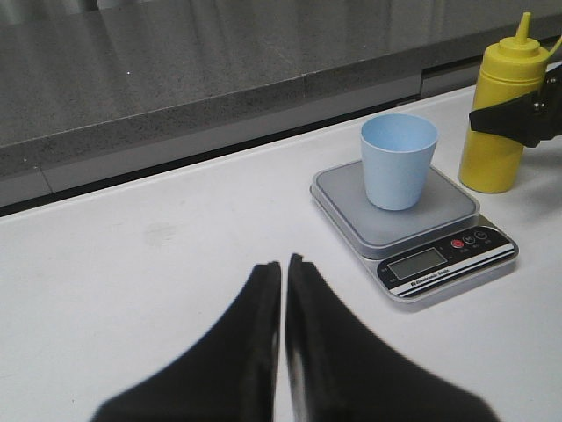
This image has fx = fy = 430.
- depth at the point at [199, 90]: 60.1cm
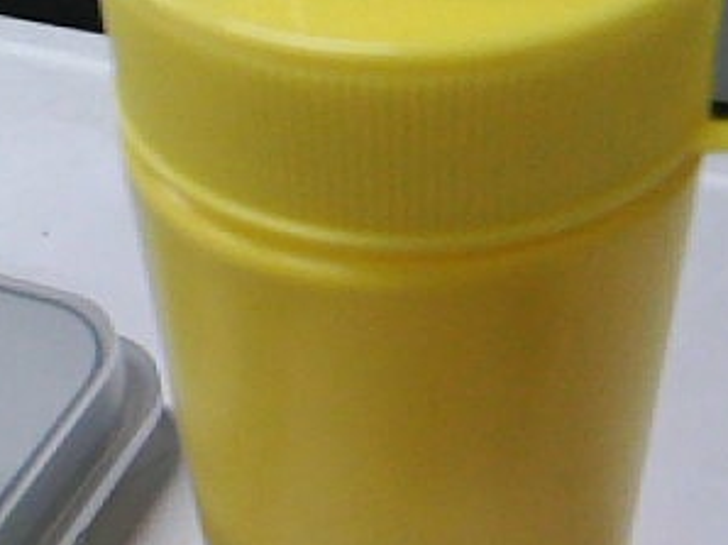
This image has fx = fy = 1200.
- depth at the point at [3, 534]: 22.1cm
